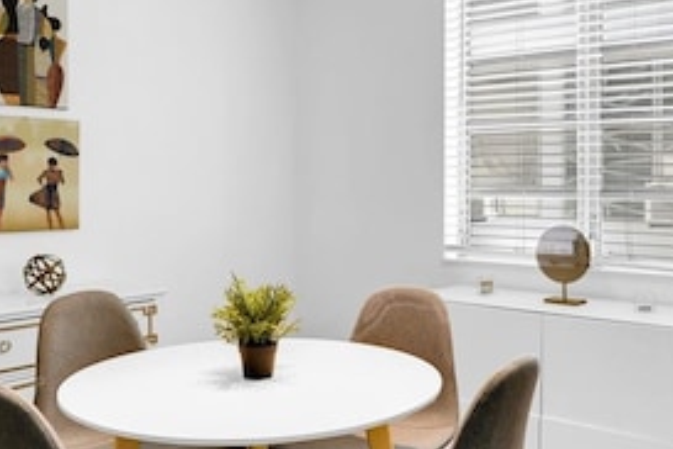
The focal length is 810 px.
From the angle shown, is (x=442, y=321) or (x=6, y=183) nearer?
(x=442, y=321)

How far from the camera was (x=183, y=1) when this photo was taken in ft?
13.7

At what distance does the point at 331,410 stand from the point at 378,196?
2541 mm

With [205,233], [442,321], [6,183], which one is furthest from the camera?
[205,233]

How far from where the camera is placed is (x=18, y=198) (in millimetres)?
3555

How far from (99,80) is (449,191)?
179 centimetres

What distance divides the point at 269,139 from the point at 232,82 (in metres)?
0.41

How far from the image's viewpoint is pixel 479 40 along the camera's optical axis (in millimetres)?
3970

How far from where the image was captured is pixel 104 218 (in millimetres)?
3886

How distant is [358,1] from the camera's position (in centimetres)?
441

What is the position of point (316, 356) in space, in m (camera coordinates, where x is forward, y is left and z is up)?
(2.50, 0.06, -0.40)

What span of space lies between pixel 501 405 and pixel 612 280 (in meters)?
2.08

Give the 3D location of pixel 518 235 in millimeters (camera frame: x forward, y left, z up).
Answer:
(3867, -883, -50)

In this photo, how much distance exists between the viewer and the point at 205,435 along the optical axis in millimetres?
1739

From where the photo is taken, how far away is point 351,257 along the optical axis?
452 centimetres

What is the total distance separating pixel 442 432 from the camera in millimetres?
2628

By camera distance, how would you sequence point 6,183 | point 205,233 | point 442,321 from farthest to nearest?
point 205,233 > point 6,183 > point 442,321

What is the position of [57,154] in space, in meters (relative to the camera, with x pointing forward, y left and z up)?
(3.66, 1.24, 0.32)

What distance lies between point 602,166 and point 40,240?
252 centimetres

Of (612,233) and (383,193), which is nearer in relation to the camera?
(612,233)

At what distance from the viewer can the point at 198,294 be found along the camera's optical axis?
431 cm

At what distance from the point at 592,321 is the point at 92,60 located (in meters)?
2.51

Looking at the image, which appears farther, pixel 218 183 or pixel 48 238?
pixel 218 183
